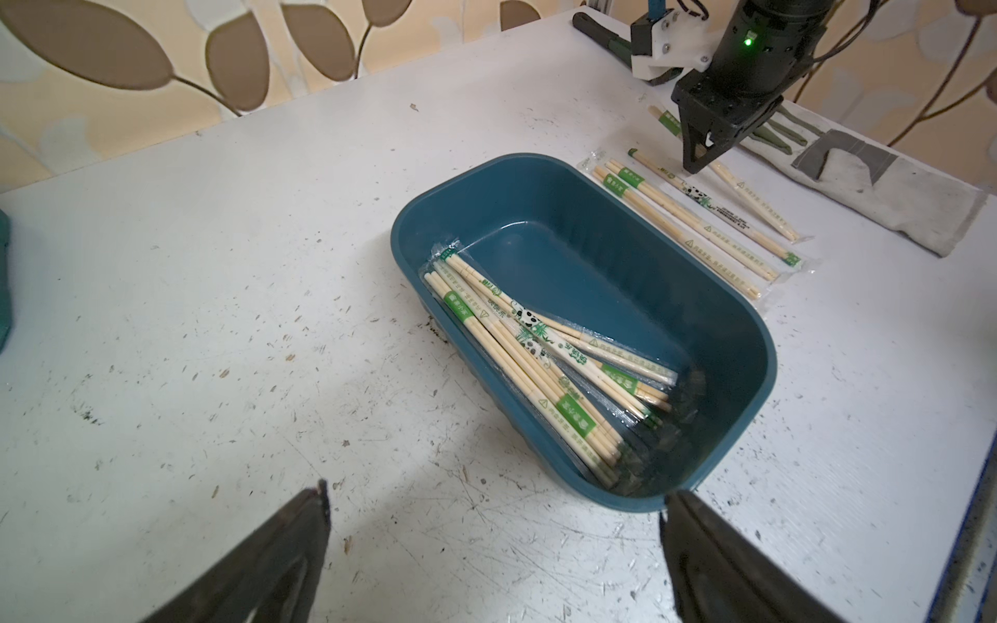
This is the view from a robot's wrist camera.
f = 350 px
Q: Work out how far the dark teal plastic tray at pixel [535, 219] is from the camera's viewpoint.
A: 13.3 in
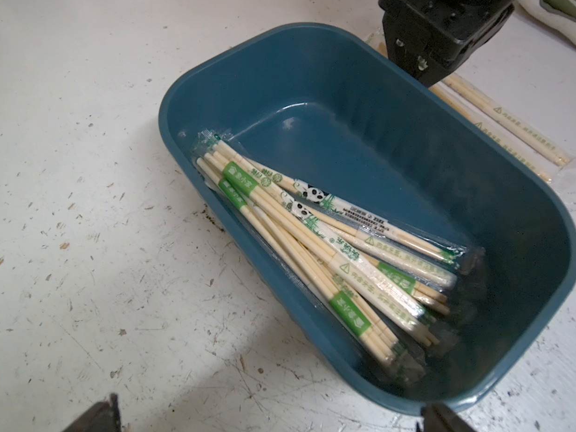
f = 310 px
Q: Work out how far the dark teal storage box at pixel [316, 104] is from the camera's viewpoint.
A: 11.8 in
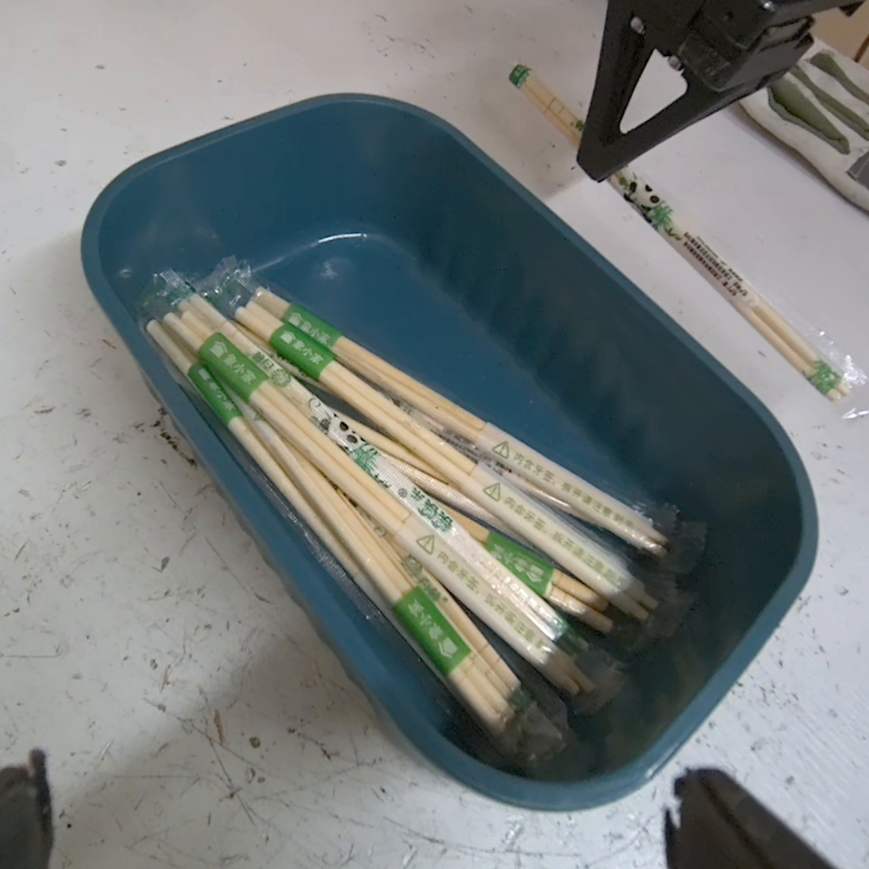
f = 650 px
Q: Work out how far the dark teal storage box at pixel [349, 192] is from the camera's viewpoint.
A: 12.9 in
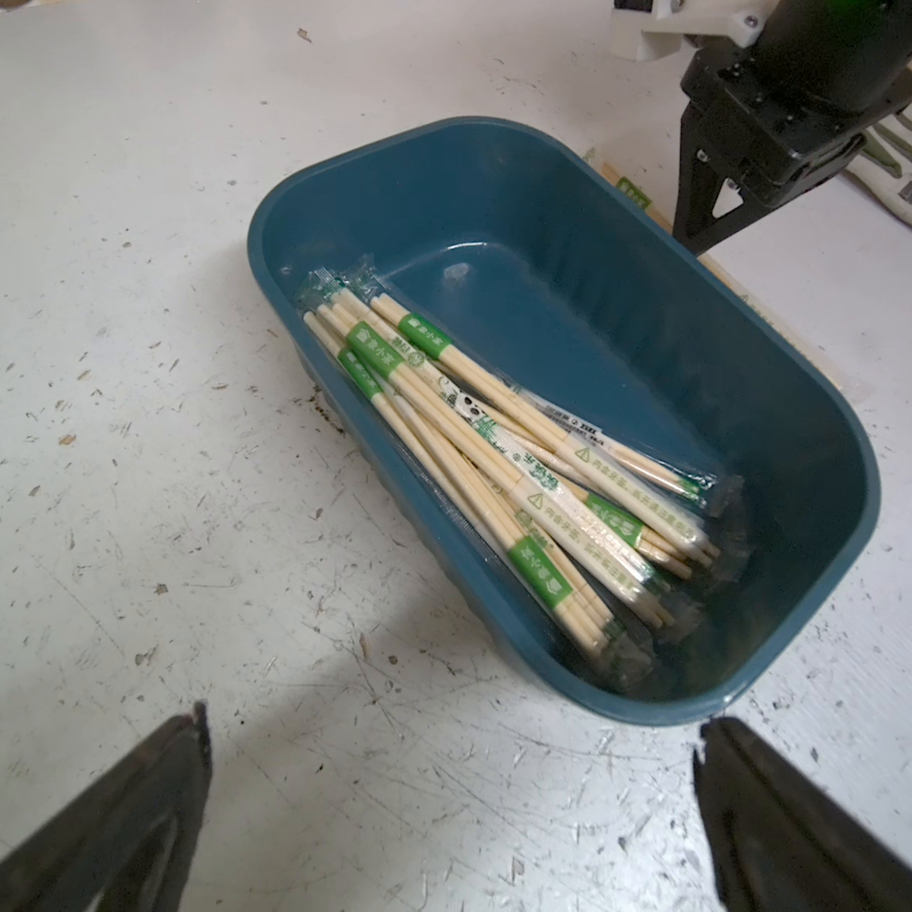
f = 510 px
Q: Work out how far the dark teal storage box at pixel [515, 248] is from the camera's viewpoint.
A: 12.2 in
